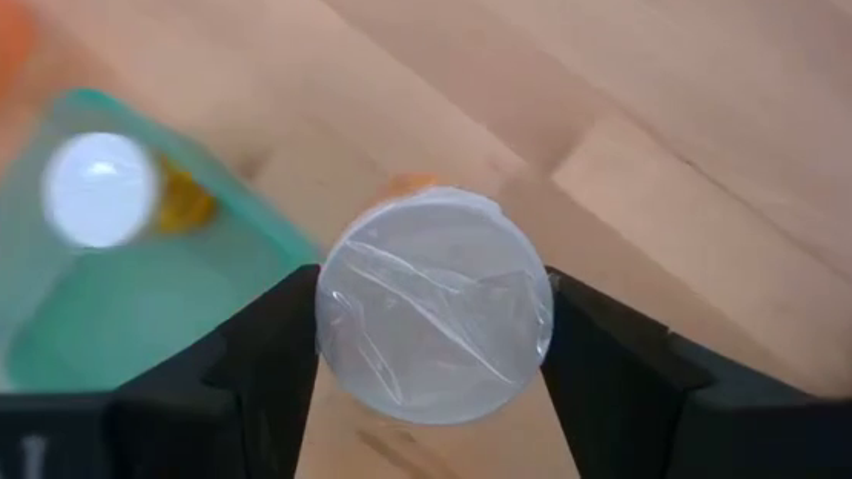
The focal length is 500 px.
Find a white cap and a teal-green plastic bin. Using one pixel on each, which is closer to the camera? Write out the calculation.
White cap: at (100, 184), depth ≈ 19.1 cm
Teal-green plastic bin: at (36, 317), depth ≈ 26.9 cm
Comparison: 19.1 < 26.9
Answer: white cap
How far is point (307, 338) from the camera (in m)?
0.087
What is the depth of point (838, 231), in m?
0.223
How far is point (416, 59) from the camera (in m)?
0.249
